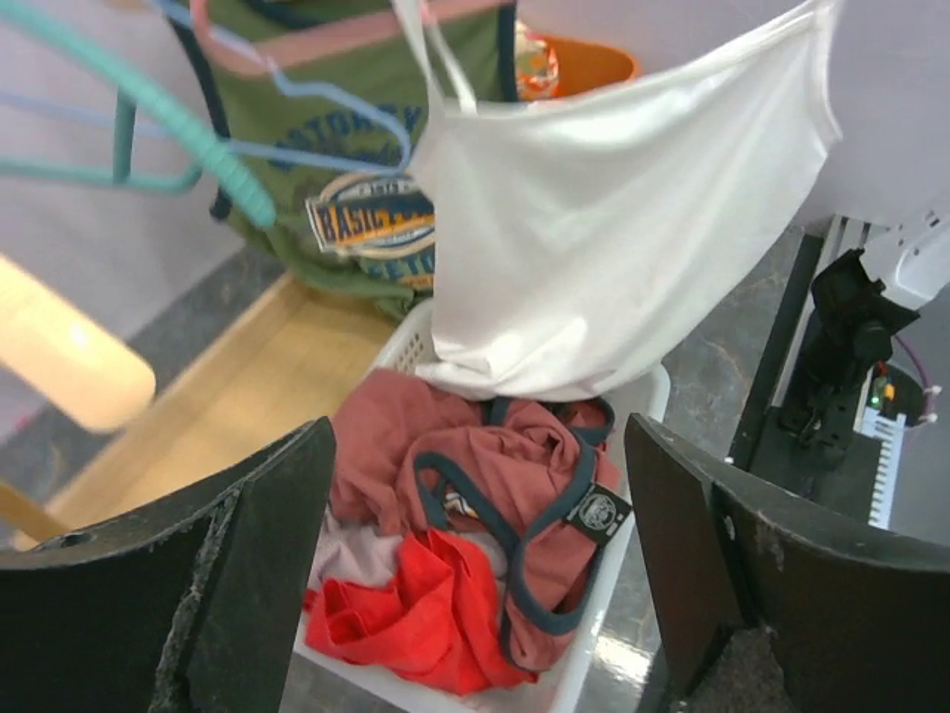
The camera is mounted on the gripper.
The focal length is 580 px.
The horizontal offset in the image from the tool tip to the red cloth near (426, 627) is 3.6 cm left.
The white basket near (374, 676) is located 30.9 cm from the end effector's fingertips.
To be level with the red cloth near (426, 627), the gripper must still advance 2.7 cm.
